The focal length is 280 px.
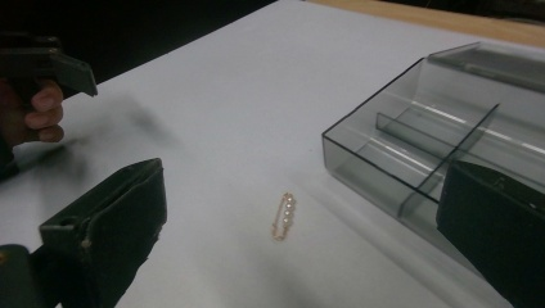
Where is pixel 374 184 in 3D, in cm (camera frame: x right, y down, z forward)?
(6.3, 1.9, 17.2)

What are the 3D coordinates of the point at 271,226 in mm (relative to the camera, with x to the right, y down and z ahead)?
(0, 51, 195)

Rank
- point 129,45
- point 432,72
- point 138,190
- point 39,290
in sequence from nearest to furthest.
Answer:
point 39,290 < point 138,190 < point 432,72 < point 129,45

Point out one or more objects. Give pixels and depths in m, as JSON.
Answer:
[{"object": "small gold pearl-set pin", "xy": [283, 216], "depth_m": 0.199}]

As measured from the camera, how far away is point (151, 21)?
1.512 ft

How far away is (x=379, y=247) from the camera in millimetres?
173

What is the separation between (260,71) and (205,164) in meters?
0.154

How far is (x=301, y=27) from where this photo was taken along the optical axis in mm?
410

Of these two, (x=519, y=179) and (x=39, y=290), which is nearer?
(x=39, y=290)

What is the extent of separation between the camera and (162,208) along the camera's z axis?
0.081m

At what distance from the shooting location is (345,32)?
1.235 ft

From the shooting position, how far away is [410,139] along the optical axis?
219mm

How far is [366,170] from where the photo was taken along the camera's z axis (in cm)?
16.7

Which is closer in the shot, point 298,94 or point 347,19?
point 298,94

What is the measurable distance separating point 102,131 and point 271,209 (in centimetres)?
22.8

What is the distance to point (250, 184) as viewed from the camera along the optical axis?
0.735 feet

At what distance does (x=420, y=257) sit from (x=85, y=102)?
0.412 meters

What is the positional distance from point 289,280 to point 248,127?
0.492 ft
